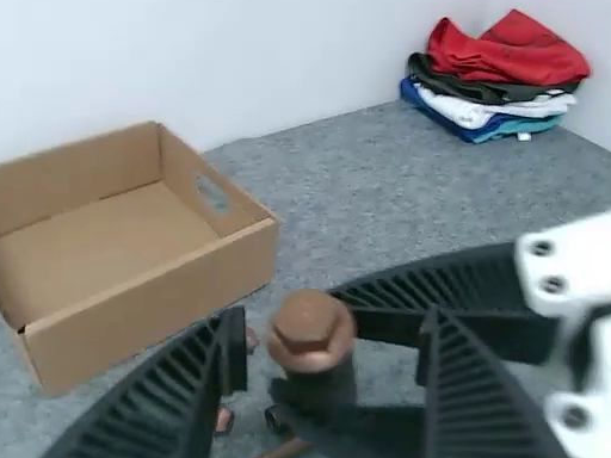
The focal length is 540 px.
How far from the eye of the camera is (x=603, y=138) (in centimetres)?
69.0

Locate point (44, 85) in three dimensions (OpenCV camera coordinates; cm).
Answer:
(-22.6, -12.5, 45.9)

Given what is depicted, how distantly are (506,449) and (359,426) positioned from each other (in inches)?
2.05

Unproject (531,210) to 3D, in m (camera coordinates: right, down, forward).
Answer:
(0.232, -0.019, 0.567)

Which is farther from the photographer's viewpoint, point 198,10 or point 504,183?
point 504,183

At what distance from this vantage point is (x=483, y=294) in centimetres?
14.2

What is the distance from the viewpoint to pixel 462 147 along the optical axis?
657mm

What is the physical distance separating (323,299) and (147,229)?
37.9 cm

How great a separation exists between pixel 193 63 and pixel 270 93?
0.107 meters

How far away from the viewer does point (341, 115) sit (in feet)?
2.275

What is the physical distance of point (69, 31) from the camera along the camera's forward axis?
1.468 ft

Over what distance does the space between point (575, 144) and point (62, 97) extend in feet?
1.945

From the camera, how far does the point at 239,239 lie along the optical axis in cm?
38.3

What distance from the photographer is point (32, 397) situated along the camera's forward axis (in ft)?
1.131

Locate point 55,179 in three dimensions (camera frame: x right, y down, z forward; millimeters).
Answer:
(-216, -43, 458)

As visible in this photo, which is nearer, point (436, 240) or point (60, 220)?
point (60, 220)

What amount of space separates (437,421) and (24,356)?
31.2cm

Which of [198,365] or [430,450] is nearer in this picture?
[430,450]

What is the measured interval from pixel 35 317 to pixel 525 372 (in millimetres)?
363

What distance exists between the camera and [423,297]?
0.148 metres

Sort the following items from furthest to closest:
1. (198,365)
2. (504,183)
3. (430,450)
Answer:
(504,183) > (198,365) > (430,450)

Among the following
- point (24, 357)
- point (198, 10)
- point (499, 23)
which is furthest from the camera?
point (499, 23)

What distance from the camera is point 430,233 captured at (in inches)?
20.47
